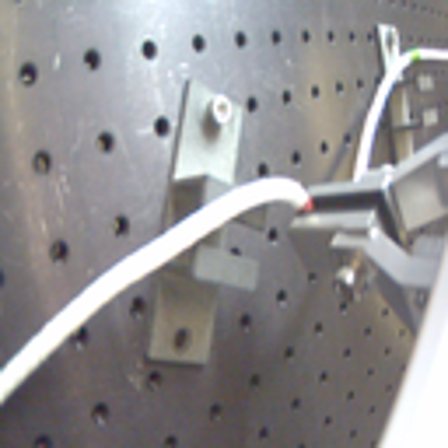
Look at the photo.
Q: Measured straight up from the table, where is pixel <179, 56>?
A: It's 0.0 centimeters up.
